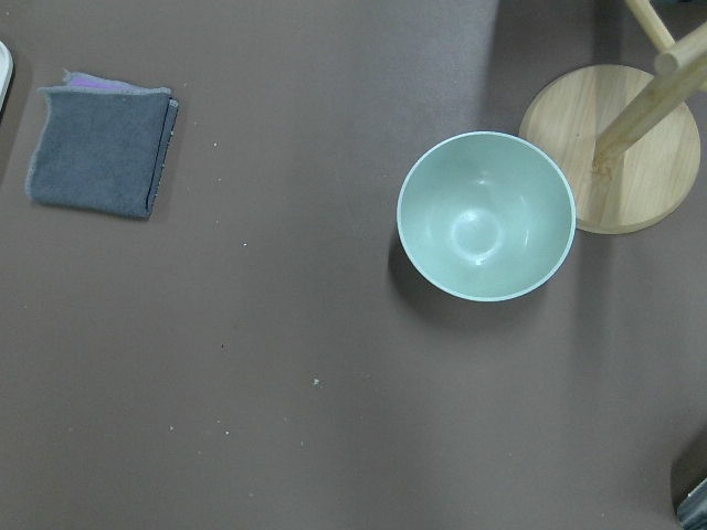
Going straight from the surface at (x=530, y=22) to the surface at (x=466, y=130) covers 120 mm.
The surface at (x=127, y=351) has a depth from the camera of 459 mm.
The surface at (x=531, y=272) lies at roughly 398 mm from the camera.
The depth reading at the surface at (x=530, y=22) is 471 mm.
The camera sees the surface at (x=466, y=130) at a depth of 461 mm.
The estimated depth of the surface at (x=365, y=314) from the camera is 444 mm.
